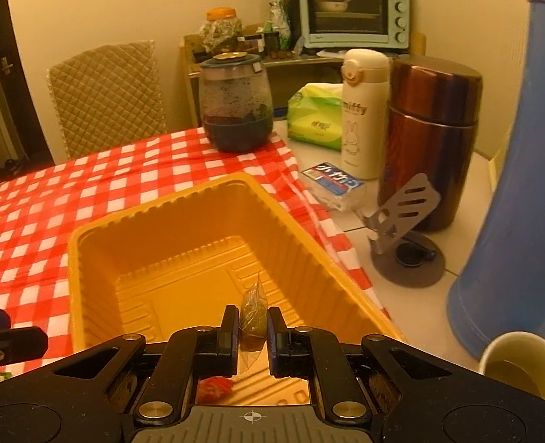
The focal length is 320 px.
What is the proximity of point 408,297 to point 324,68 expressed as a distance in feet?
3.551

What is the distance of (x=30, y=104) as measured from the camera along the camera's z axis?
2342 mm

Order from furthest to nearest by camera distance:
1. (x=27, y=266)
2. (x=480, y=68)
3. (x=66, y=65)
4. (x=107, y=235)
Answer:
(x=66, y=65), (x=480, y=68), (x=27, y=266), (x=107, y=235)

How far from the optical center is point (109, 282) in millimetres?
318

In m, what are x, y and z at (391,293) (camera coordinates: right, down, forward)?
(0.120, 0.070, 0.311)

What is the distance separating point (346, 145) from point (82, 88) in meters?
1.029

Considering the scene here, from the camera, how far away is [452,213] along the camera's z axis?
366 mm

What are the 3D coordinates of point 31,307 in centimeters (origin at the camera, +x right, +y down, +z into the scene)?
(-28.3, 9.9, 30.3)

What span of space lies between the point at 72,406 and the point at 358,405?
57 mm

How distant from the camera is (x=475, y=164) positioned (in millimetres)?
510

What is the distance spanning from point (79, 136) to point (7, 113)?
88.65 inches

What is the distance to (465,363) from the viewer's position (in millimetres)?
239

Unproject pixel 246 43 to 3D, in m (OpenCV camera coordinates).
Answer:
(-0.082, -0.617, 1.024)

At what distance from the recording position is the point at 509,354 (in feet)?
0.617

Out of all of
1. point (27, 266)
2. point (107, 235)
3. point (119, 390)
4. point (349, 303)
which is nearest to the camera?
point (119, 390)

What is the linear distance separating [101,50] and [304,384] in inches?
48.03

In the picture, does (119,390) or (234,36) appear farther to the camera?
(234,36)

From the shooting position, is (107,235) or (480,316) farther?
(107,235)

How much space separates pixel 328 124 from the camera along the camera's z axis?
0.543 metres

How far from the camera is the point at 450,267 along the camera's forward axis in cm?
32.9

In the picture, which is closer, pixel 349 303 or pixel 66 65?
pixel 349 303

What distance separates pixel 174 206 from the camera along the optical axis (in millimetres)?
345

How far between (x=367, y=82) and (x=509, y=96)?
2.317 feet
